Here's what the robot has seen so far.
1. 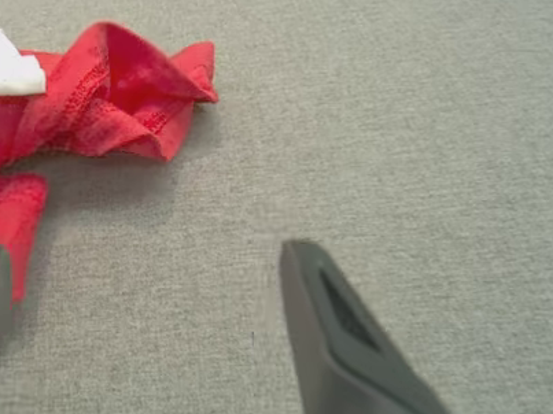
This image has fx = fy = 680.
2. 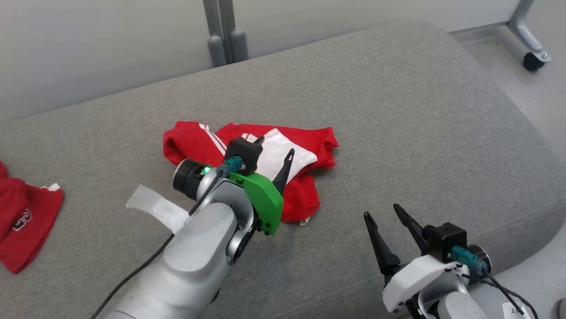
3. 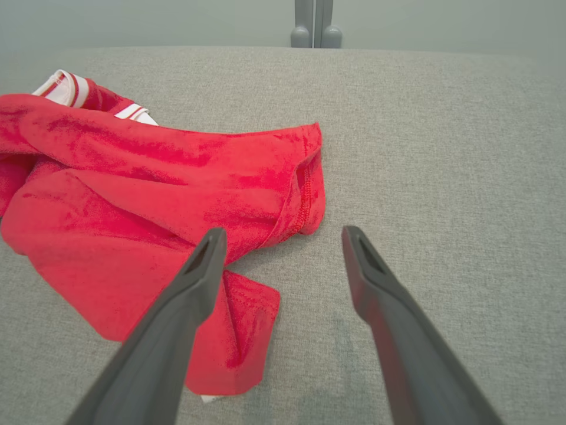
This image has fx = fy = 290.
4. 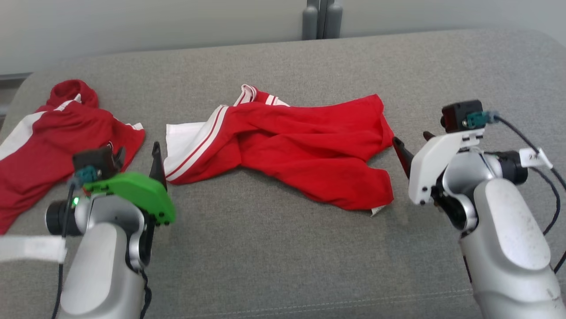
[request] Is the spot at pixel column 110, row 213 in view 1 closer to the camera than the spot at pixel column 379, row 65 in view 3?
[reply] yes
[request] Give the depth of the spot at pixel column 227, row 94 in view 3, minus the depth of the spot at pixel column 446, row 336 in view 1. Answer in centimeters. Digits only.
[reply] 8.9
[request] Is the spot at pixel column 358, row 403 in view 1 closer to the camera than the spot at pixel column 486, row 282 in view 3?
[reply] yes
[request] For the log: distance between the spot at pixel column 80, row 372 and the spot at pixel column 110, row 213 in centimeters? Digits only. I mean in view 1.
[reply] 6.8
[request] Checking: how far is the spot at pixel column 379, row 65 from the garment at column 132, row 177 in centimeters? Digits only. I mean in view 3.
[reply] 29.8
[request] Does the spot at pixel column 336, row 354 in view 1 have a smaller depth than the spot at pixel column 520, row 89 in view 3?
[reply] yes
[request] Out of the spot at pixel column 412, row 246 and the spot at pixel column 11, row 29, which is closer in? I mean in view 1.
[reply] spot at pixel column 412, row 246
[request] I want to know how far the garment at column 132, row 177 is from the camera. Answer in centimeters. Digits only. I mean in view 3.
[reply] 20.6
